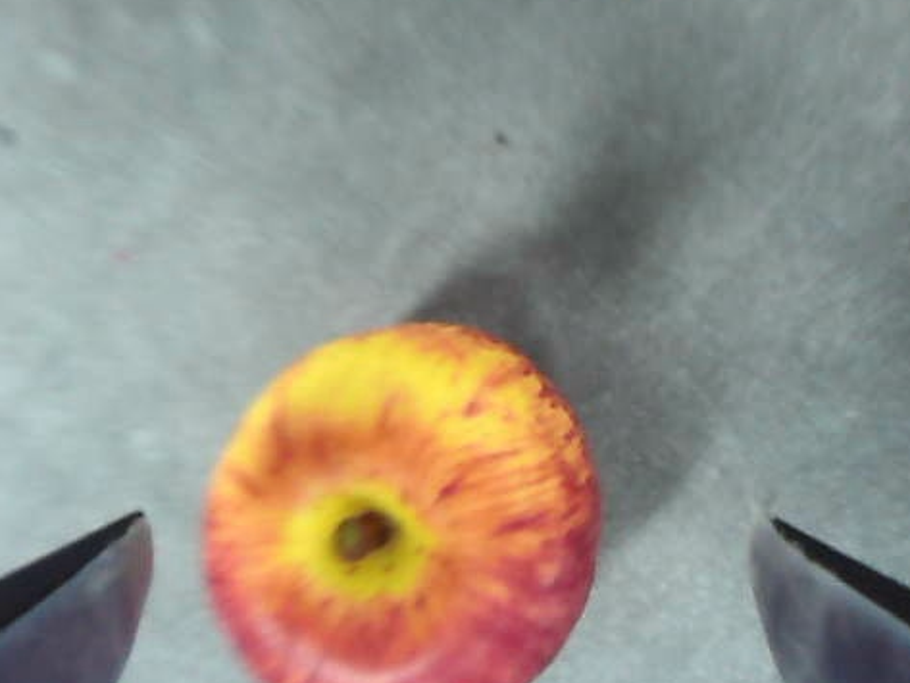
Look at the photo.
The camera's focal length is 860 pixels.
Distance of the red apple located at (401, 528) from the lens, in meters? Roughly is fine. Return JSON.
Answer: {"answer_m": 0.14}
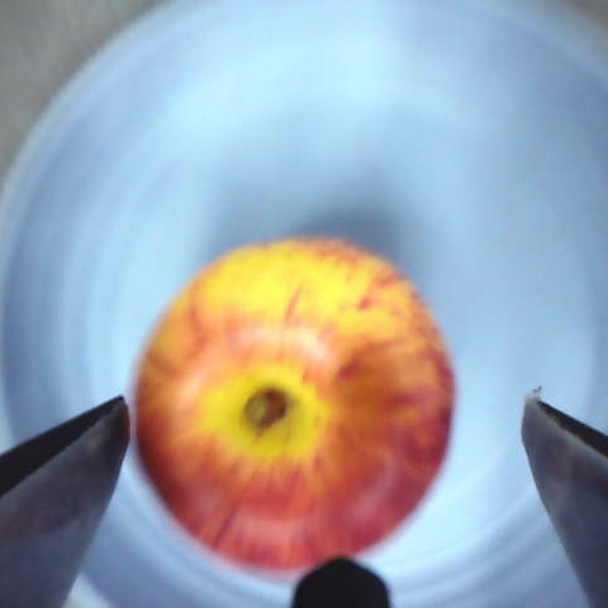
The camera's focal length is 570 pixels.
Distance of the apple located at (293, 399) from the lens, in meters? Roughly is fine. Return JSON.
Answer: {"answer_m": 0.11}
